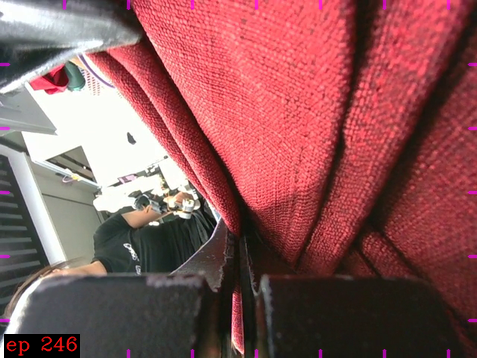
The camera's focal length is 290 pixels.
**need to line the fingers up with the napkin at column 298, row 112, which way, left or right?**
right

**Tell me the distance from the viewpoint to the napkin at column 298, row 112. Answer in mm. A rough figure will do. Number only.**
64

